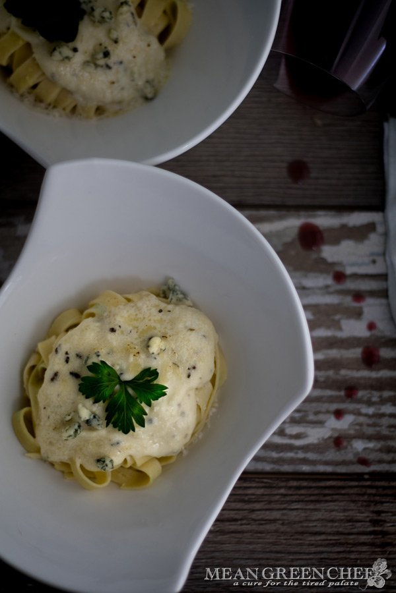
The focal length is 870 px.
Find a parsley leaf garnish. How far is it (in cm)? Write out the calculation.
Pixel: (122, 394)
Edge pixels: (81, 379), (150, 404)
Apparent span = √((150 - 81)² + (404 - 379)²) = 73 px
True span ≈ 4.7 cm
Distance = focal length × true span / apparent span = 870 × 4.7 / 73 = 56.0 cm
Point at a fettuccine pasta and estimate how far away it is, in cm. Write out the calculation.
Pixel: (127, 353)
Edge pixels: (40, 458), (202, 313)
Apparent span = √((202 - 40)² + (458 - 313)²) = 217 px
True span ≈ 14.5 cm
Distance = focal length × true span / apparent span = 870 × 14.5 / 217 = 58.1 cm
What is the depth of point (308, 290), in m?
0.699
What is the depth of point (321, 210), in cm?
71.1
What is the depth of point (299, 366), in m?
0.538
